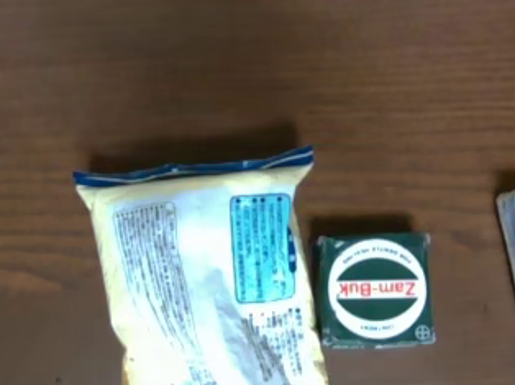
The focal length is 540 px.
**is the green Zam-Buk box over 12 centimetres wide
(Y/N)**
N

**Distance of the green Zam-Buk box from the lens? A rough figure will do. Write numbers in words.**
thirty centimetres

